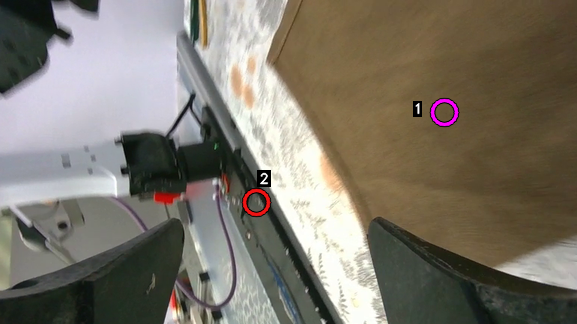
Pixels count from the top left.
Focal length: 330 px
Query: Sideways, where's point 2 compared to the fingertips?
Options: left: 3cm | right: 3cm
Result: left: 3cm
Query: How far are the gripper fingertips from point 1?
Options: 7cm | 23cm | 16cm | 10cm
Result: 10cm
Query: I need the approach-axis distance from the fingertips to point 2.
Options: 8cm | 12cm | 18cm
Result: 18cm
